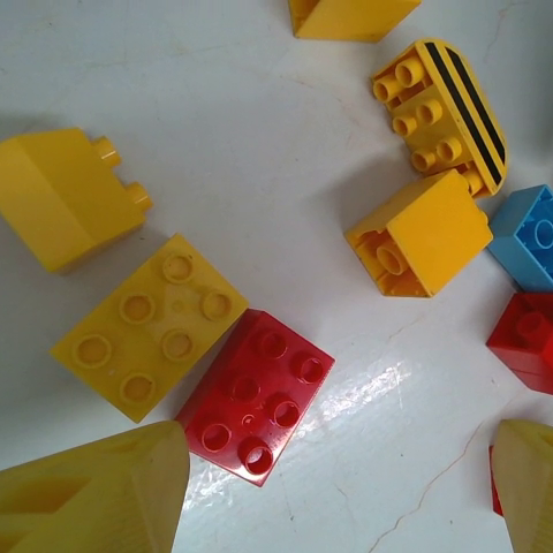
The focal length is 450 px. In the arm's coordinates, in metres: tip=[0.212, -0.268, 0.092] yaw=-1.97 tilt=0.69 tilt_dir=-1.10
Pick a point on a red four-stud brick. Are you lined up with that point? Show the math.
Red four-stud brick: at (255, 395)
Going straight down, the gripper lands at: (257, 396)
Error right in the picture ≈ -0.001 m
Error up in the picture ≈ 0.001 m
Picture right, in the arm's axes = (cos(yaw), sin(yaw)) = (cos(-1.97), sin(-1.97)) = (-0.389, -0.921)
Picture up, in the arm's axes = (-sin(yaw), cos(yaw)) = (0.921, -0.389)
Move = error right · picture right + error up · picture up = -0.001 · (-0.389, -0.921) + 0.001 · (0.921, -0.389) = (0.001, 0.001) m
New position = tip + move = (0.212, -0.268) + (0.001, 0.001) = (0.213, -0.267) m
Distance to move = √(0.001² + 0.001²) = 0.001 m
Lined up (within 0.02 m)? 0.001 < 0.02, so yes
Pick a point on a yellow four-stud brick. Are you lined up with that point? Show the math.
Yellow four-stud brick: at (148, 326)
Going straight down, the gripper lands at: (257, 396)
Error right in the picture ≈ -0.033 m
Error up in the picture ≈ 0.023 m
Picture right, in the arm's axes = (cos(yaw), sin(yaw)) = (cos(-1.97), sin(-1.97)) = (-0.389, -0.921)
Picture up, in the arm's axes = (-sin(yaw), cos(yaw)) = (0.921, -0.389)
Move = error right · picture right + error up · picture up = -0.033 · (-0.389, -0.921) + 0.023 · (0.921, -0.389) = (0.034, 0.021) m
New position = tip + move = (0.212, -0.268) + (0.034, 0.021) = (0.246, -0.247) m
Distance to move = √(0.034² + 0.021²) = 0.040 m
Lined up (within 0.02 m)? 0.040 ≥ 0.02, so no
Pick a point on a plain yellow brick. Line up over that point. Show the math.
Plain yellow brick: at (418, 236)
Going straight down, the gripper lands at: (257, 396)
Error right in the picture ≈ 0.054 m
Error up in the picture ≈ 0.052 m
Picture right, in the arm's axes = (cos(yaw), sin(yaw)) = (cos(-1.97), sin(-1.97)) = (-0.389, -0.921)
Picture up, in the arm's axes = (-sin(yaw), cos(yaw)) = (0.921, -0.389)
Move = error right · picture right + error up · picture up = 0.054 · (-0.389, -0.921) + 0.052 · (0.921, -0.389) = (0.027, -0.070) m
New position = tip + move = (0.212, -0.268) + (0.027, -0.070) = (0.239, -0.338) m
Distance to move = √(0.027² + (-0.070)²) = 0.075 m
Lined up before the move (within 0.02 m)? 0.075 ≥ 0.02, so no
